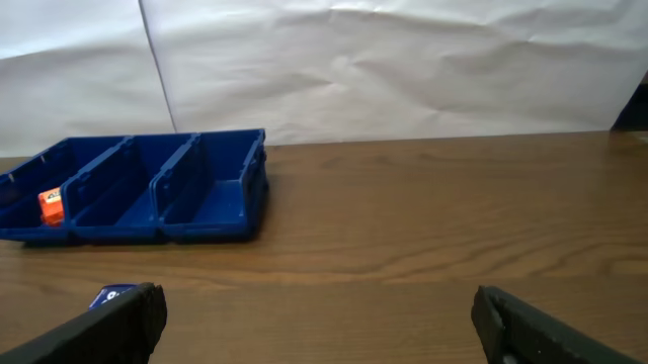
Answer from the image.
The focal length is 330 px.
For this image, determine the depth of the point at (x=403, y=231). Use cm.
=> 38.2 centimeters
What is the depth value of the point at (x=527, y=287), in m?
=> 0.303 meters
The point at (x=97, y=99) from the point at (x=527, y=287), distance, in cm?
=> 66.5 centimeters
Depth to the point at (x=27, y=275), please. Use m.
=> 0.349 meters
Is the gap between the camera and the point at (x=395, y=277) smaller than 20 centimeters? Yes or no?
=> No
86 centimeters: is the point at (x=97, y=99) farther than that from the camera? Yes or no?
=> No
